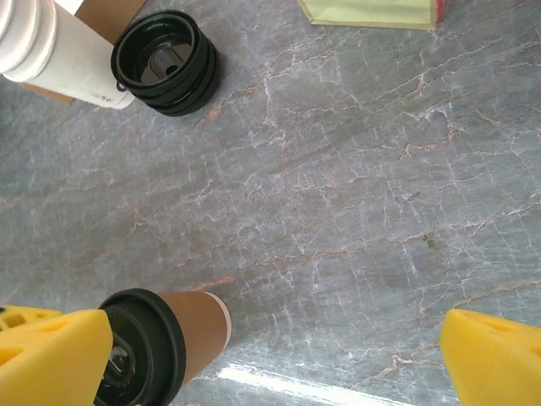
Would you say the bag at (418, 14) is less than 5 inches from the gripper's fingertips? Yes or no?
No.
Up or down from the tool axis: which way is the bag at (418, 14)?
Up.
